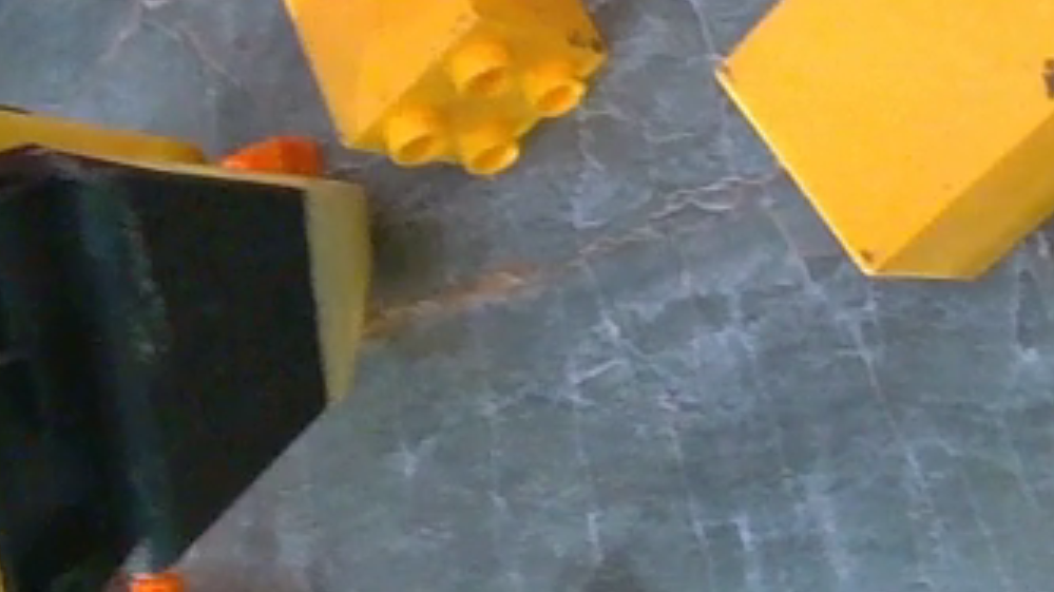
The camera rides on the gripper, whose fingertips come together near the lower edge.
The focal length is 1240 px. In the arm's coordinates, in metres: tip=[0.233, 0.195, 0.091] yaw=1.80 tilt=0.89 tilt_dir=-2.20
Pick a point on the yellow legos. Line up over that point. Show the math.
Yellow legos: at (963, 49)
Spot straight below the gripper: (1011, 490)
Error right in the picture ~ 0.009 m (measured in the arm's xy plane; from this camera angle, the point appears left of the landing spot)
Error up in the picture ~ 0.049 m
Picture right, in the arm's axes = (cos(yaw), sin(yaw)) = (cos(1.80), sin(1.80)) = (-0.227, 0.974)
Picture up, in the arm's axes = (-sin(yaw), cos(yaw)) = (-0.974, -0.227)
Move = error right * picture right + error up * picture up = 0.009 * (-0.227, 0.974) + 0.049 * (-0.974, -0.227) = (-0.050, -0.002) m
New position = tip + move = (0.233, 0.195) + (-0.050, -0.002) = (0.183, 0.193) m
Distance to move = sqrt((-0.050)**2 + (-0.002)**2) = 0.050 m
Lined up to begin with (within 0.02 m)? 0.050 >= 0.02, so no
